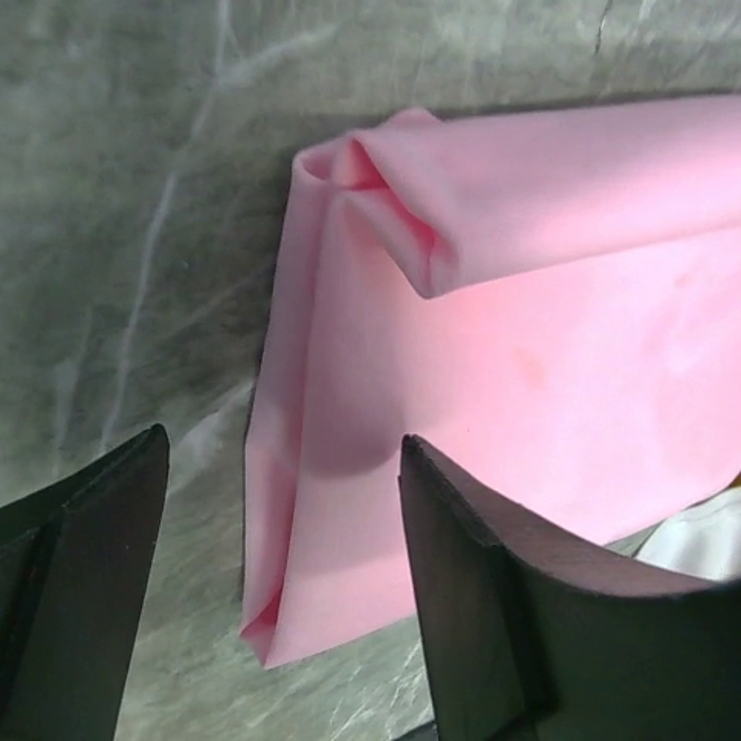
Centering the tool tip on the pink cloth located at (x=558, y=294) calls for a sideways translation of 78 millimetres right.
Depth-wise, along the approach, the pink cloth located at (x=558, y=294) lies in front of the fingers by 49 millimetres.
